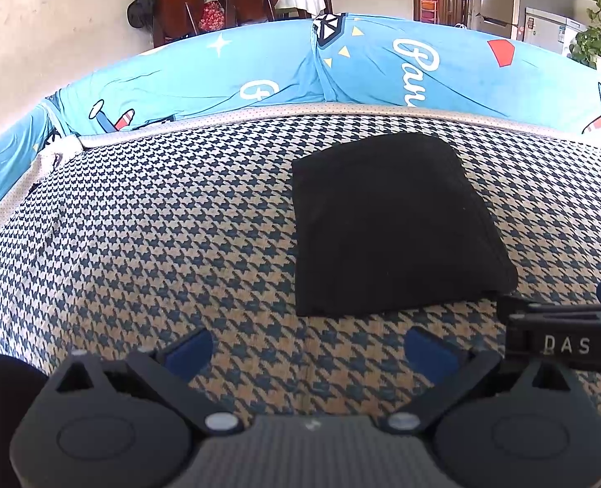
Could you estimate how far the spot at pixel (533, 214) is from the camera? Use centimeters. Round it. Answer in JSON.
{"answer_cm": 30}
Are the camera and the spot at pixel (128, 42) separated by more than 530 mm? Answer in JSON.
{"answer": true}
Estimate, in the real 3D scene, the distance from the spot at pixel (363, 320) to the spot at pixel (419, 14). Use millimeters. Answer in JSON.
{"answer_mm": 4447}
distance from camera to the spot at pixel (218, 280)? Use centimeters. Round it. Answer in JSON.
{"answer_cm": 29}
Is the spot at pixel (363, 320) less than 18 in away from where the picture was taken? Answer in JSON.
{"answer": true}
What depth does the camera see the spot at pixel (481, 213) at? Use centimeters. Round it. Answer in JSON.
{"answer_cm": 27}
